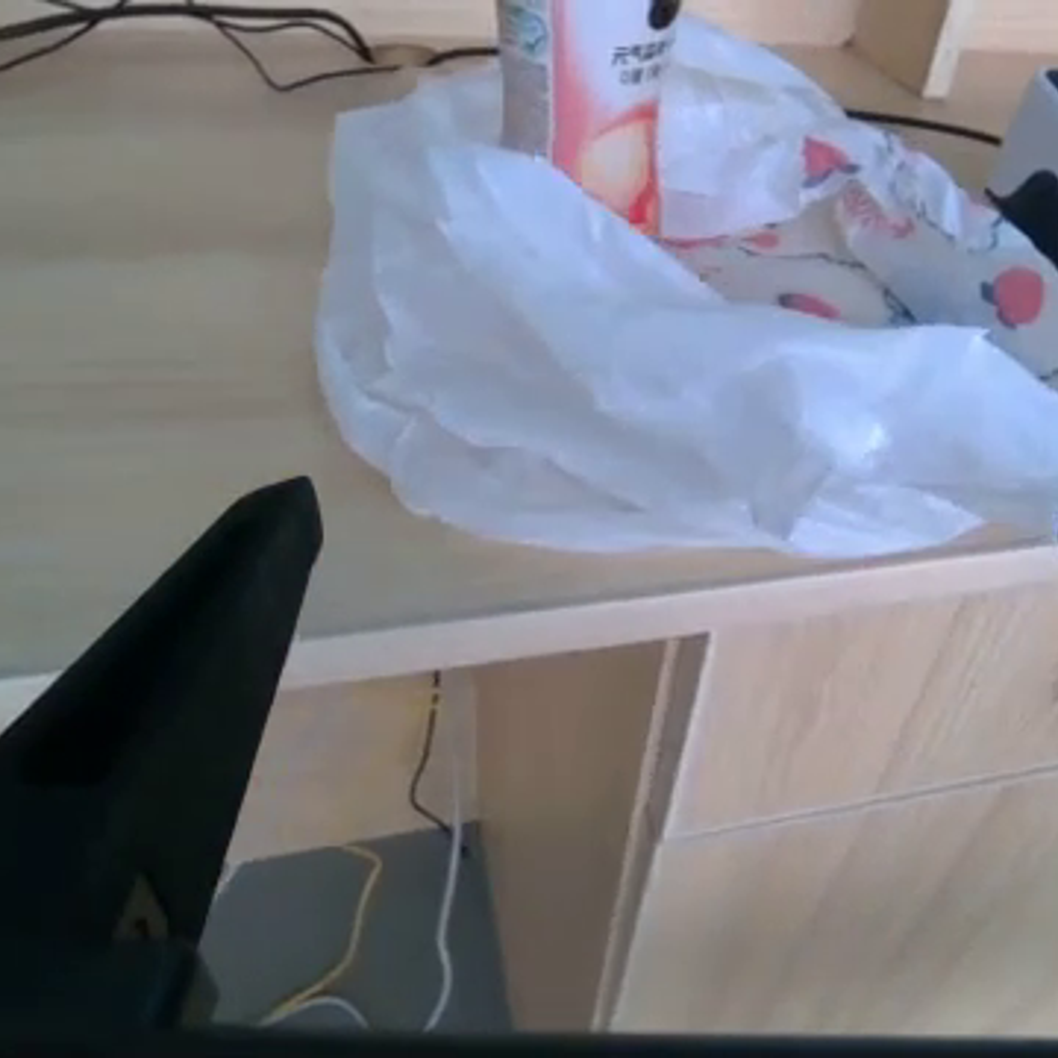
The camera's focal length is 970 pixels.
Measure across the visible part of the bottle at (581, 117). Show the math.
Physical size ≈ 5.6 cm
Endpoints: (504, 117), (656, 117)
Size in pixels = 656 − 504 = 152 px
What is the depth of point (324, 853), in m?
1.18
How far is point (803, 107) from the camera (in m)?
0.45
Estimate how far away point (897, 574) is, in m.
0.31
